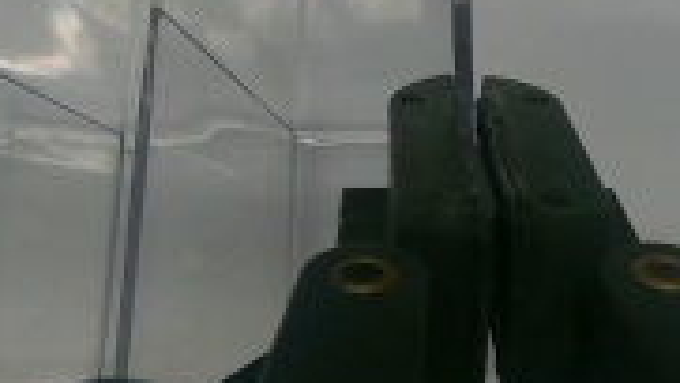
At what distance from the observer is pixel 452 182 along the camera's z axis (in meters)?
0.083

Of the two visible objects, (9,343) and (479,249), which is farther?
(9,343)

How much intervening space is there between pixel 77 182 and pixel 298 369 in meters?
0.165

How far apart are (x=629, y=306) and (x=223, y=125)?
0.492 ft

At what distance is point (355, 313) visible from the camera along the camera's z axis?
6.9 centimetres

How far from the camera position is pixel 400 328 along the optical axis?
67 mm

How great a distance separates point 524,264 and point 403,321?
0.65 inches

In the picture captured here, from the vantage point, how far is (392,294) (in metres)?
0.071

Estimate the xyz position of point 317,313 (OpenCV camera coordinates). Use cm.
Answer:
(-0.2, 1.0, 6.9)

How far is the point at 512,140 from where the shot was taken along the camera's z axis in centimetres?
9.1

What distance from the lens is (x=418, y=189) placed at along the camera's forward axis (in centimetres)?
8.3

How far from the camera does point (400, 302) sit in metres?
0.070

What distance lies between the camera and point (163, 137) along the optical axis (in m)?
0.212

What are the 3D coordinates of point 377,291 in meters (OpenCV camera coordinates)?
(0.003, 0.008, 0.072)

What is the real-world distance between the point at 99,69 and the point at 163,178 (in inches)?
1.32

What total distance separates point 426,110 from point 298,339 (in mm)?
42

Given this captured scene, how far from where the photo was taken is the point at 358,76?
0.625 ft

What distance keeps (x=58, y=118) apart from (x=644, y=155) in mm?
147

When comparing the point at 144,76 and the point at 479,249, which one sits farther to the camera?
the point at 144,76

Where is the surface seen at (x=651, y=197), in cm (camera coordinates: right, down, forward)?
(6.8, 0.1, 17.5)
